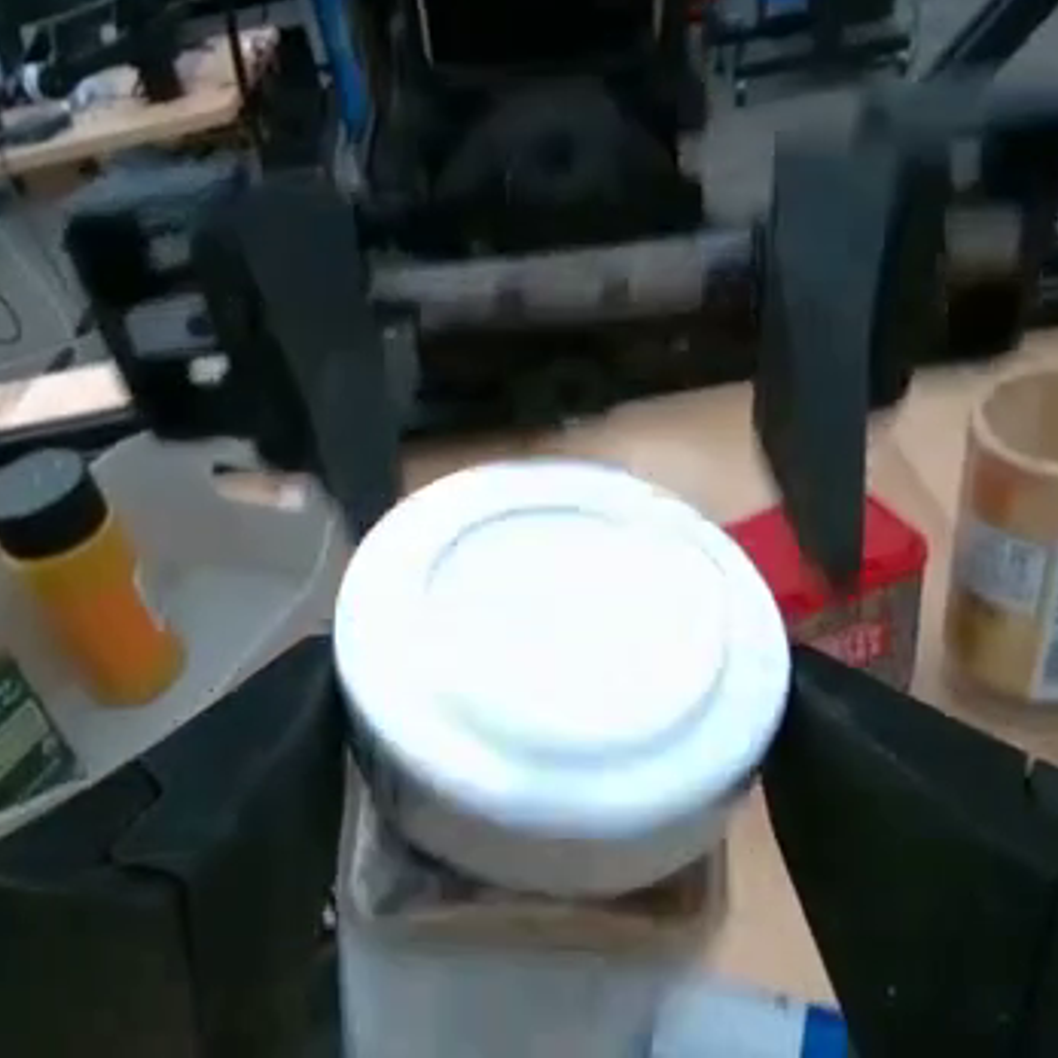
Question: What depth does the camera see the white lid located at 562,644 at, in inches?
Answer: Around 3.8 inches

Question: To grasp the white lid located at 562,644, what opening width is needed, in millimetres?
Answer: Around 44 millimetres

